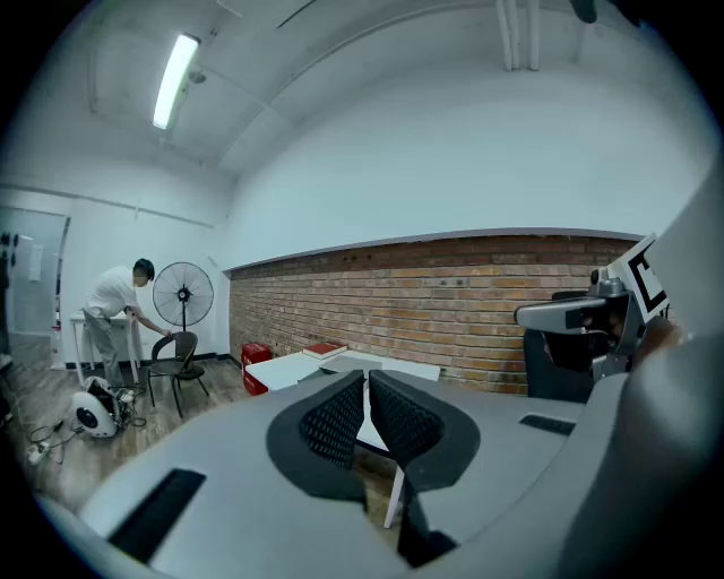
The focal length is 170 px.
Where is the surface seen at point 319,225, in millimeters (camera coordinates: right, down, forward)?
(-296, -435, 1109)

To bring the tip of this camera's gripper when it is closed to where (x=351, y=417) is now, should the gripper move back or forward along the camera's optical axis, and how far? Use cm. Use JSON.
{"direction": "back", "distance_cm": 2.5}

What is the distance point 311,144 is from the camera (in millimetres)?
1275

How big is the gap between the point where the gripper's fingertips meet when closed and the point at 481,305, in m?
0.832

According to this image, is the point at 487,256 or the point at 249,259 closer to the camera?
the point at 487,256

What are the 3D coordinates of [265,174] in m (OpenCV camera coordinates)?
(-1.197, -1.408, 1.696)

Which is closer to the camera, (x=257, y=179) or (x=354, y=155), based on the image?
(x=354, y=155)

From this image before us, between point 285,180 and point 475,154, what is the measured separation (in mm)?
1581

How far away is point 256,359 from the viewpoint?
1421mm

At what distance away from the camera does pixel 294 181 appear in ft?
4.365

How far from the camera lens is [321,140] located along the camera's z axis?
1207mm

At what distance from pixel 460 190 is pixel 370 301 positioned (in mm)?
768

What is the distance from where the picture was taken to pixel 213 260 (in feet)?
6.923

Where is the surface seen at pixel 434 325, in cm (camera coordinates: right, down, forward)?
(37.2, 18.7, 83.1)

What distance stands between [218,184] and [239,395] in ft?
10.131

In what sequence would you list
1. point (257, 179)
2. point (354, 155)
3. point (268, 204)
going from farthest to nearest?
1. point (257, 179)
2. point (268, 204)
3. point (354, 155)

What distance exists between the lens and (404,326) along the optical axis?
91.5 centimetres

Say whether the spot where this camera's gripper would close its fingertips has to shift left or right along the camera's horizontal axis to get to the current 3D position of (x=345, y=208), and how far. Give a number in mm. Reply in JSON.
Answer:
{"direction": "left", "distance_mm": 115}

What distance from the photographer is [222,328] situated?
218.6 cm

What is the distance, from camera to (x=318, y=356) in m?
0.901

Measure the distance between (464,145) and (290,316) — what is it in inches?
67.04

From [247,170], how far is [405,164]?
279.1 cm

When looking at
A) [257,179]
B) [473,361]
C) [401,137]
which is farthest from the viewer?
[257,179]

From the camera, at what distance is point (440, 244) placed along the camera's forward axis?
84.2 cm

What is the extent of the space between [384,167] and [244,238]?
1.792m

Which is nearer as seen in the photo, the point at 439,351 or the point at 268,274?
the point at 439,351

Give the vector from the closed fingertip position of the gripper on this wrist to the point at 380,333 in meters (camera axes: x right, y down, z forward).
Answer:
(0.097, 0.207, 0.872)
